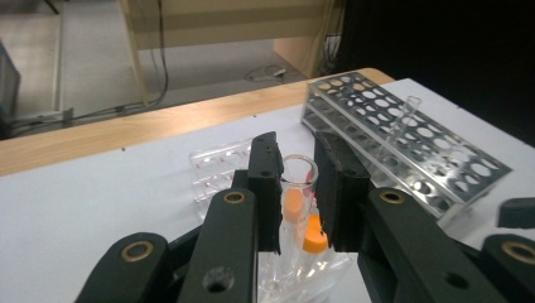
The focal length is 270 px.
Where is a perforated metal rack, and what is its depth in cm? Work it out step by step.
Location: (429, 160)
Edges: (309, 87), (478, 195)
Span in pixels = √((478 - 309)² + (195 - 87)²) = 201 px
Real span ≈ 23.8 cm
Distance = focal length · real span / span in pixels = 270 · 23.8 / 201 = 32.0 cm
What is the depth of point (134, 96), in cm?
170.9
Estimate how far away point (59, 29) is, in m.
2.369
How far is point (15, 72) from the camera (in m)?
1.527
